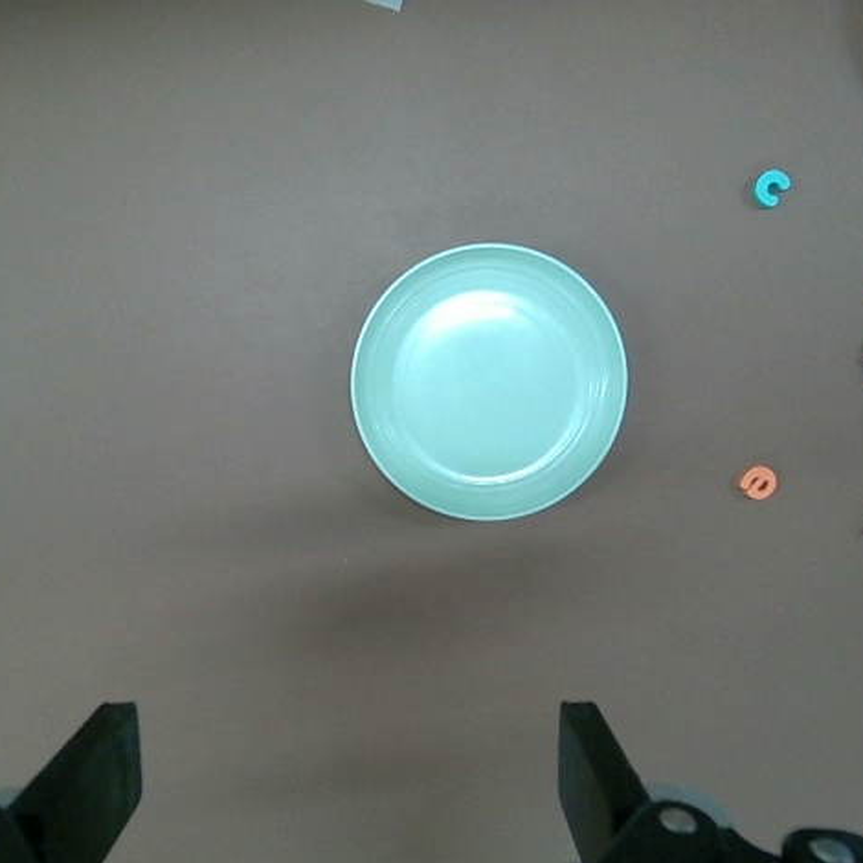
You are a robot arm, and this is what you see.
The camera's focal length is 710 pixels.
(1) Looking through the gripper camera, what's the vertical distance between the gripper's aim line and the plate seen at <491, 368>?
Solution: up: 3.5 in
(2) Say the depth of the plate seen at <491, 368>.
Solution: ~20.7 in
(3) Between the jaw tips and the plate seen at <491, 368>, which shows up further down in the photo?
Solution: the jaw tips
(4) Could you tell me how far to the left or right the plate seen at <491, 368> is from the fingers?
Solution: right: 3.1 in
